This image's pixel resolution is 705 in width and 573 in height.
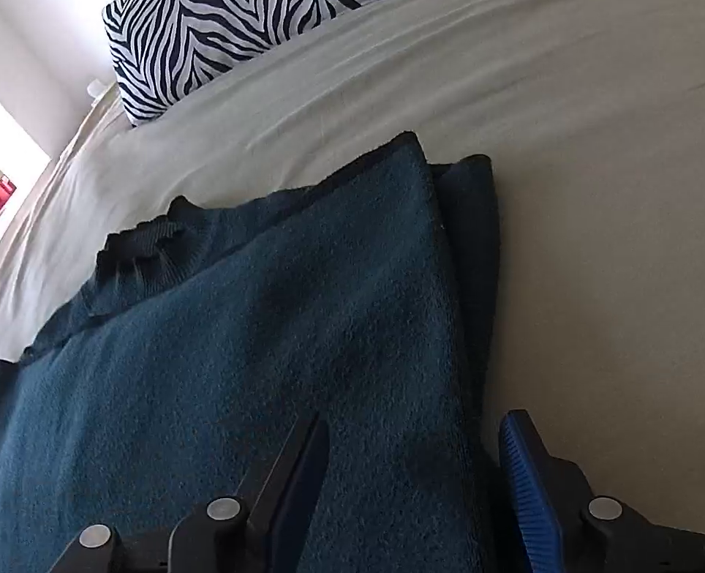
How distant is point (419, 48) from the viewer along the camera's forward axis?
34.0 centimetres

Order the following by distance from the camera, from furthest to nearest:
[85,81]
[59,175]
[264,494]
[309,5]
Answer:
[85,81]
[59,175]
[309,5]
[264,494]

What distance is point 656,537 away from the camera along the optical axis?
0.186ft

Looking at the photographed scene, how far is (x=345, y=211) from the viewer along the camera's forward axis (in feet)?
0.760

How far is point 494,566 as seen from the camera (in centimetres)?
10.2

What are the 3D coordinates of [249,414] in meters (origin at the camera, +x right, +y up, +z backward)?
(-0.044, -0.053, -0.180)

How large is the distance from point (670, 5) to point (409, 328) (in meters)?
0.332

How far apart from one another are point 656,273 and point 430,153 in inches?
5.72

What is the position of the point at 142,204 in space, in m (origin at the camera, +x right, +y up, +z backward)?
(-0.219, 0.085, -0.427)

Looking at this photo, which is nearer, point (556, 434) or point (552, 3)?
point (556, 434)

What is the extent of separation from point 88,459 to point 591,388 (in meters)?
0.264

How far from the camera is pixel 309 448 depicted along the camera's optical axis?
10.0 centimetres

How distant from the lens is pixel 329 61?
16.48 inches

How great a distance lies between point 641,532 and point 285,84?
18.53 inches

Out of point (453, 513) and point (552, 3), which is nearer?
point (453, 513)

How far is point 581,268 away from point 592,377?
48 mm

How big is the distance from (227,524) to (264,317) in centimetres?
14.3

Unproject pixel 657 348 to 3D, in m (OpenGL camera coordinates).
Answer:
(0.104, -0.021, -0.128)

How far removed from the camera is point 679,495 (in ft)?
0.324

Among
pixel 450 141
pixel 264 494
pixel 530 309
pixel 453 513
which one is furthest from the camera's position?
pixel 450 141

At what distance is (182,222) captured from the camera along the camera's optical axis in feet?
1.061

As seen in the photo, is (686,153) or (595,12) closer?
(686,153)

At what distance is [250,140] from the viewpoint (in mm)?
383
